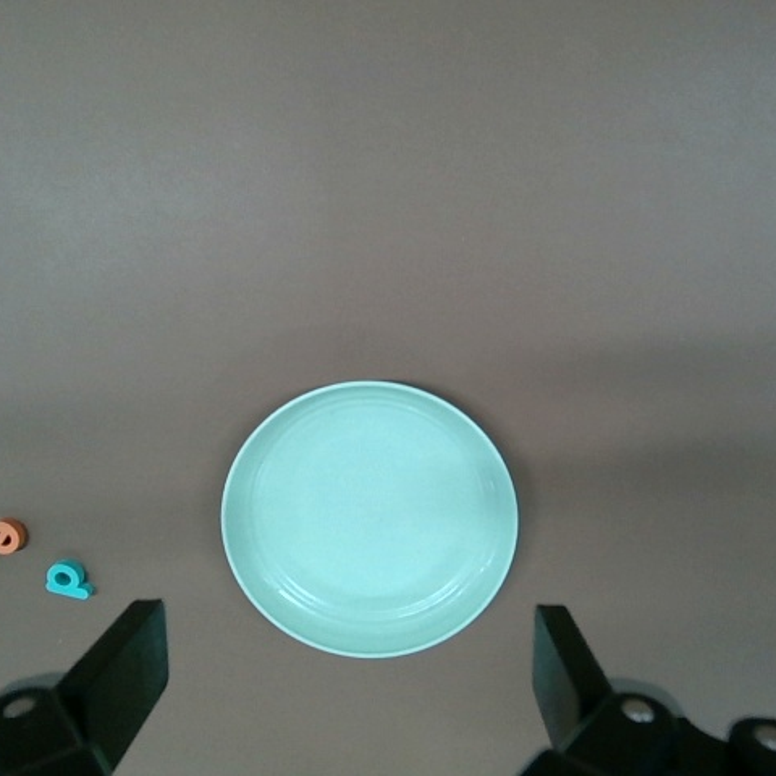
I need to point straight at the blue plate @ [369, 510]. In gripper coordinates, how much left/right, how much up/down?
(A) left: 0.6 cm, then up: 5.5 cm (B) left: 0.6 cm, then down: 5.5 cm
(B)
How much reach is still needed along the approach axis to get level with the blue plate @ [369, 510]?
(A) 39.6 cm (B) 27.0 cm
(B)
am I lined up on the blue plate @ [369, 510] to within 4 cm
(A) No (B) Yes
(A)
